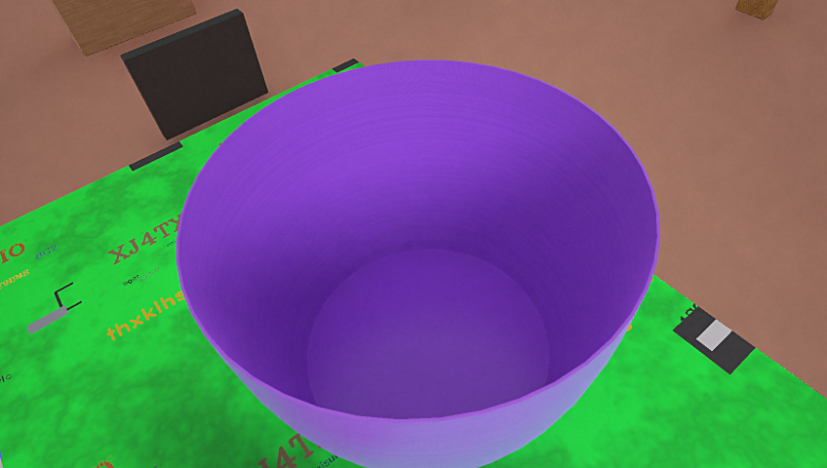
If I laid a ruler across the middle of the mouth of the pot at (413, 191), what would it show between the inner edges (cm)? around 25.2 centimeters
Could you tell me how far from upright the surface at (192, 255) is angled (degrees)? around 1°
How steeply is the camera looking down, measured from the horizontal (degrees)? around 50°
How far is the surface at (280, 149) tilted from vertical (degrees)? around 3°
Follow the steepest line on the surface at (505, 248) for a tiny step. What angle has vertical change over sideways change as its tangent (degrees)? around 70°
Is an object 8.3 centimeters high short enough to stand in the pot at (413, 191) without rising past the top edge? yep
